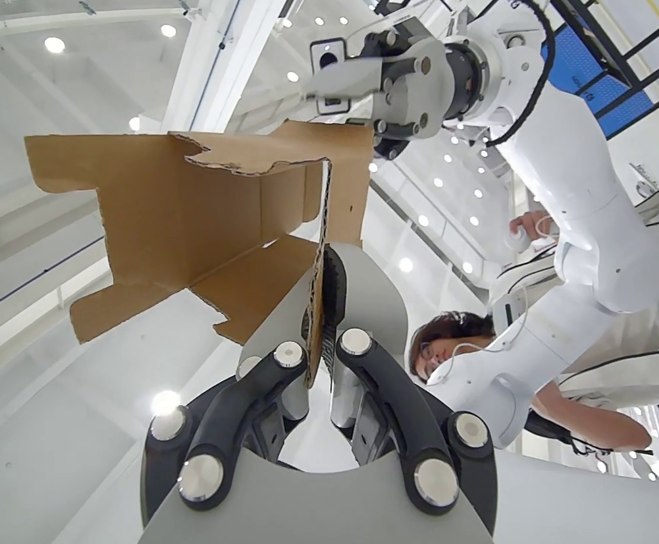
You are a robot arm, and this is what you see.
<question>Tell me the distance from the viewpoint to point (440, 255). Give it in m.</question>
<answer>5.425 m</answer>
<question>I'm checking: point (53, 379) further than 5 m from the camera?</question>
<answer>no</answer>
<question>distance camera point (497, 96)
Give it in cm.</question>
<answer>25.6 cm</answer>
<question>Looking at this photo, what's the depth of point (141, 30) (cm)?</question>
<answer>382.8 cm</answer>
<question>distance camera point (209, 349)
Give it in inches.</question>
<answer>148.2 in</answer>
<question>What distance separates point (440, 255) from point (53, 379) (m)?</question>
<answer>5.301 m</answer>
